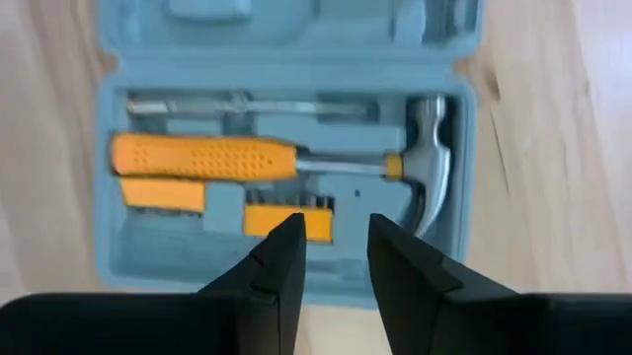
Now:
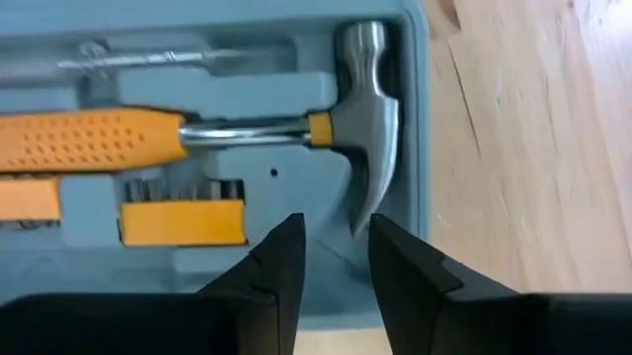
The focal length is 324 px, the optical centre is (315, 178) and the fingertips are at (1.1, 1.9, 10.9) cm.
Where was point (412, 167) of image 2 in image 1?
[457, 200]
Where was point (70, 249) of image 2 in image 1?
[206, 234]
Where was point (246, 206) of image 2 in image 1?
[334, 216]
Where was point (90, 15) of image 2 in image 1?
[249, 78]
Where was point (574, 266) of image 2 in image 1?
[578, 281]
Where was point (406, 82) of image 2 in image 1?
[458, 139]
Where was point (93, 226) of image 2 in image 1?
[225, 218]
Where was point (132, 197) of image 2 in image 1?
[252, 201]
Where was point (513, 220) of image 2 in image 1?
[533, 248]
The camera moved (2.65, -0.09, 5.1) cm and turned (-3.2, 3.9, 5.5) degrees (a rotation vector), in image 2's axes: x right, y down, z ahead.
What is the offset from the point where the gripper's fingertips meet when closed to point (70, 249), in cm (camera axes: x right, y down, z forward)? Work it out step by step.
Same point in image 1: (206, 234)
Lens distortion: small
Corrected for the turn = (206, 234) rotated by (3.2, -3.9, -5.5) degrees = (187, 228)
Shift in x = 187 − 70 = 117 px
Pixels from centre = 187 − 315 = -128 px
Depth = (focal length × move right − pixels from centre × move ahead) / shift = (324 × 2.65 − (-128) × 5.1) / 117 = (858.6 − (-652.8)) / 117 = 1511.4 / 117 = 12.9 cm
Right of the camera ≈ -9.9 cm
Down from the camera ≈ 2.9 cm
Offset = (right, down, depth) − fingertips = (-9.9, 2.9, 12.9) − (1.1, 1.9, 10.9) = (-11.0, 1.0, 2.0) cm
Between the fingers? no
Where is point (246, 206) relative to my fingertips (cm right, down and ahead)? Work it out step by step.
Same point in image 1: (334, 216)
Lens distortion: small
Corrected for the turn = (334, 216) rotated by (3.2, -3.9, -5.5) degrees = (315, 197)
Shift in x = 315 − 246 = 69 px
Pixels from centre = 315 − 315 = 0 px
Depth = (focal length × move right − pixels from centre × move ahead) / shift = (324 × 2.65 − 0 × 5.1) / 69 = (858.6 − 0) / 69 = 858.6 / 69 = 12.4 cm
Right of the camera = (x − centre x) × depth / focal length = (246 − 315) × 12.4 / 324 = -2.6 cm
Down from the camera = (y − centre y) × depth / focal length = (206 − 178) × 12.4 / 324 = 1.1 cm
Offset = (right, down, depth) − fingertips = (-2.6, 1.1, 12.4) − (1.1, 1.9, 10.9) = (-3.7, -0.8, 1.5) cm
Between the fingers? no
